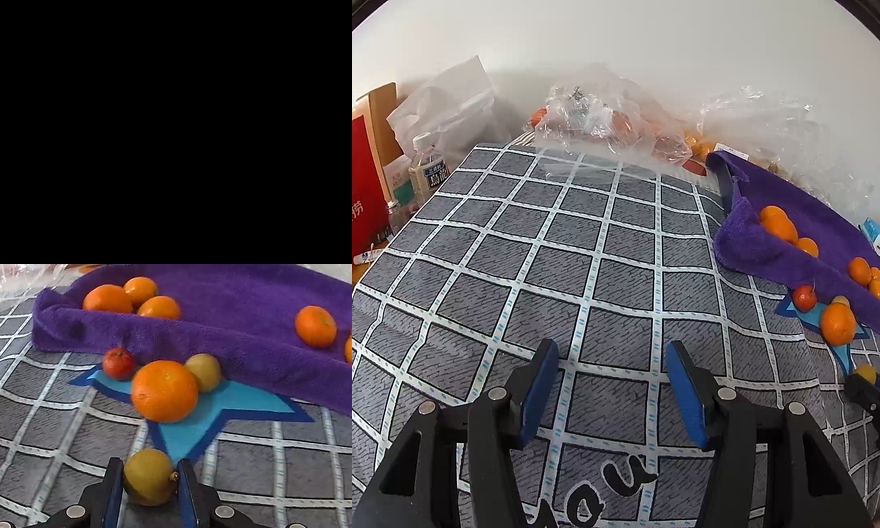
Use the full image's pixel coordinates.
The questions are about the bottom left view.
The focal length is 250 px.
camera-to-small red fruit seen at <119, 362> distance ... 17 centimetres
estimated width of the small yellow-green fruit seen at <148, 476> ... 2 centimetres
